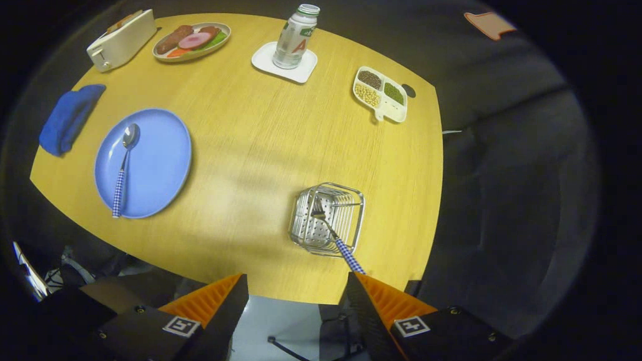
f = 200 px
Query: How far away from the viewer does point [429, 114] sit?
Result: 536 mm
Query: what is distance of point [395, 185] to the camera
Result: 423 mm
Query: How far is point [254, 206] from me, looking through this camera?
Result: 317 mm
Query: Can you tell how far point [321, 265] is from the camera?
Result: 332 mm
Query: Ranking point [260, 252] and point [441, 89] by distance from the camera, which comes out farther?
Result: point [441, 89]
